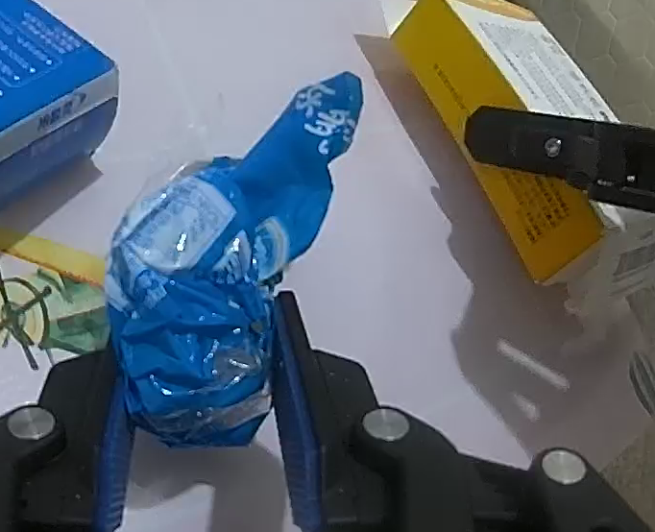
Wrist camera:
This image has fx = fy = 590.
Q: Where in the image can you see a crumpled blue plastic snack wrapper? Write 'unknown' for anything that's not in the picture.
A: <227, 283>
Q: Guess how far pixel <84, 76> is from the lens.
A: about 127 millimetres
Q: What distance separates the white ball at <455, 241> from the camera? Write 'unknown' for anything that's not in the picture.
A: unknown
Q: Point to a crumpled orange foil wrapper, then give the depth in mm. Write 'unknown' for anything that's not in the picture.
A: unknown
